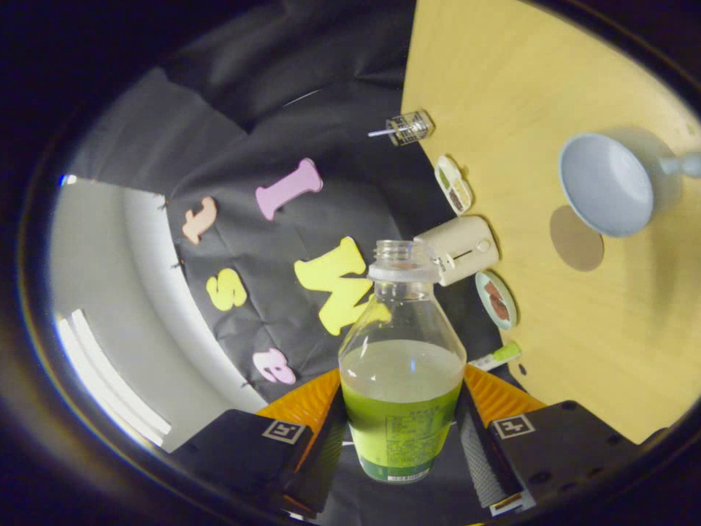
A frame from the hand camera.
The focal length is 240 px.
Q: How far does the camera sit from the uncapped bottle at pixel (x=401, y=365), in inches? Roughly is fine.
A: It's about 4 inches away.
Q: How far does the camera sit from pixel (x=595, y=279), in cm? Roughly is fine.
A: Around 19 centimetres.
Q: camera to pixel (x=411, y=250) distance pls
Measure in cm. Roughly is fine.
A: 10 centimetres, roughly.
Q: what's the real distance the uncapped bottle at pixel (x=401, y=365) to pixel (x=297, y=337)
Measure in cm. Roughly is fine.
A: I'd say 90 centimetres.
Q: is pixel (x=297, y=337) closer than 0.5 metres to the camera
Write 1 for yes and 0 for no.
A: 0
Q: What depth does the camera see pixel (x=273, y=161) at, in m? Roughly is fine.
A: Roughly 0.79 metres.
